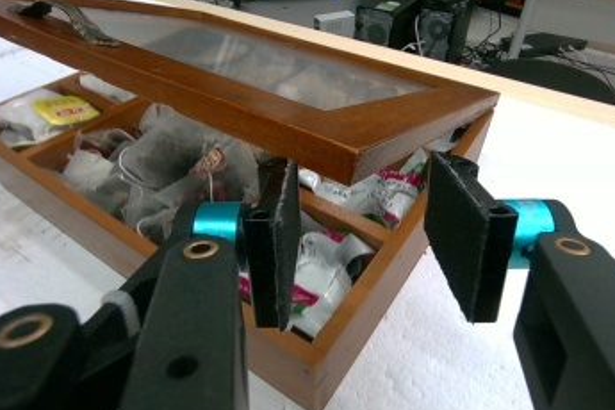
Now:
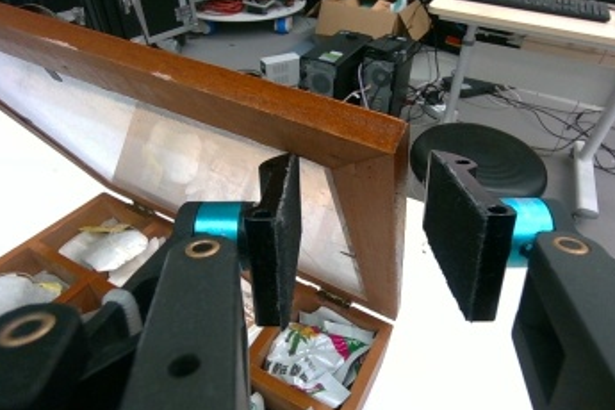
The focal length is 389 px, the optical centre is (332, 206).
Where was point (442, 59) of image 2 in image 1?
[501, 22]
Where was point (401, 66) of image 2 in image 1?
[460, 20]
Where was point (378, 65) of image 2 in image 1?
[436, 16]
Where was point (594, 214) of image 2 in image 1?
out of view
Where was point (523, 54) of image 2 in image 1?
[597, 2]
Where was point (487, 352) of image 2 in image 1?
[580, 174]
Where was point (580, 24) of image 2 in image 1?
out of view
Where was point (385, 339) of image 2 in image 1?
[488, 117]
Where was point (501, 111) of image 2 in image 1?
hidden
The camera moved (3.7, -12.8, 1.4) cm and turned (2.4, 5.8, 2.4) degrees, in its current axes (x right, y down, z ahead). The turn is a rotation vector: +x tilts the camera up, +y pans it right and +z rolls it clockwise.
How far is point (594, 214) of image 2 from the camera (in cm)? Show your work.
Match in image 1: out of view, so can't triangulate
Depth ≈ 139.3 cm
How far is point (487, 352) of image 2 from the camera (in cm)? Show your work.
Match in image 1: (580, 174)
Lens distortion: small
With the camera's turn undone = (580, 174) rotated by (-2.4, -5.8, -2.4) degrees = (526, 183)
Disparity in y = 183 − 352 = -169 px
Pixels from centre = 183 − 206 = -23 px
Depth = (focal length × move down − pixels from centre × move ahead) / disparity = (389 × (-12.8) − (-23) × 1.4) / (-169) = (-4979.2 − (-32.2)) / (-169) = -4947 / (-169) = 29.3 cm
